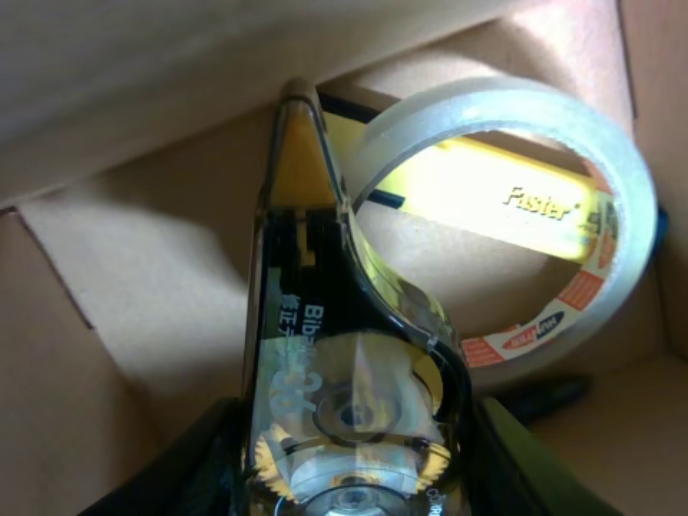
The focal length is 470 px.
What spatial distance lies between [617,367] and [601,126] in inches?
3.84

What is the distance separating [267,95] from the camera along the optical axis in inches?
5.07

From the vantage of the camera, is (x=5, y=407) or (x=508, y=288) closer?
(x=5, y=407)

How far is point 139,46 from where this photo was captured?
0.399ft

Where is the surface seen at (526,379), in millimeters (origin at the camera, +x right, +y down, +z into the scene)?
(65, 43, 163)

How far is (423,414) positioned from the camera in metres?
0.07

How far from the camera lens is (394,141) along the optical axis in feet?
0.36

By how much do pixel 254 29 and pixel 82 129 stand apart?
54 mm

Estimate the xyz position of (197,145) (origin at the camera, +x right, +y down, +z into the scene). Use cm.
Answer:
(-4.2, -3.2, 13.3)

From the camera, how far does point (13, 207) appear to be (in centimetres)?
13.0

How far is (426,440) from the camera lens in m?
0.07

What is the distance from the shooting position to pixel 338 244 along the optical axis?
0.07 metres

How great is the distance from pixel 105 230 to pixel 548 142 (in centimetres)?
13.1

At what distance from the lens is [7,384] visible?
0.11m

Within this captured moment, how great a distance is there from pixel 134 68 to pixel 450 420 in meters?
0.12

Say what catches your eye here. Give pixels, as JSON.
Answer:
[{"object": "clear tape roll", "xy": [535, 187]}, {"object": "clear tape dispenser", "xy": [346, 387]}]

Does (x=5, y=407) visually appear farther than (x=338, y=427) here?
Yes

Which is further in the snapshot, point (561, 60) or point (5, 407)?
point (561, 60)
